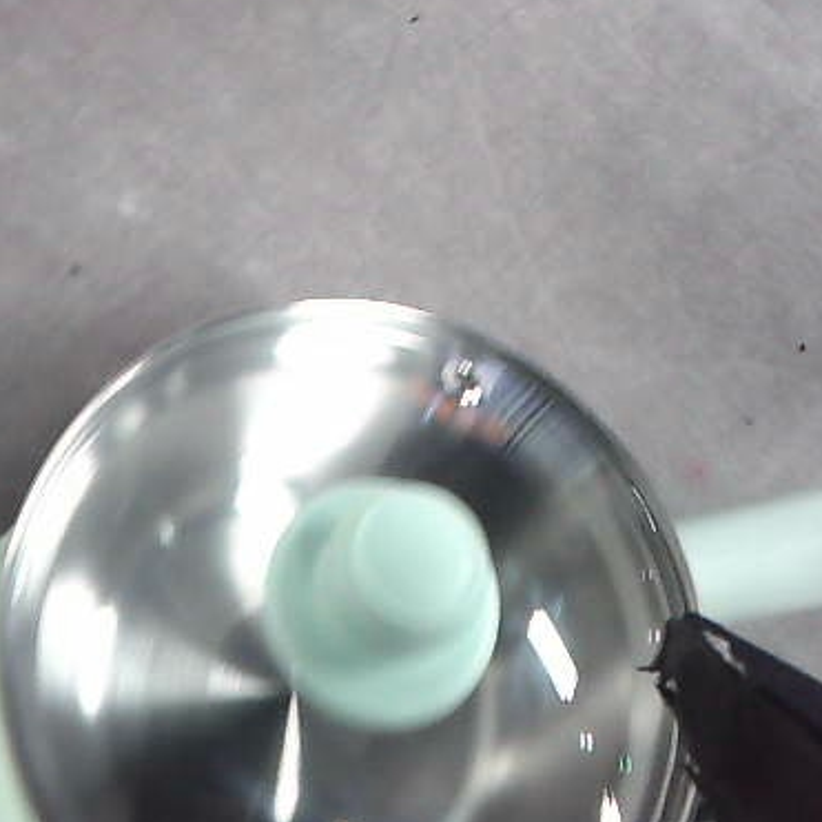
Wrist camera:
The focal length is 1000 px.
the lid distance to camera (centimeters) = 18.5
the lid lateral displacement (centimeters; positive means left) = -0.8
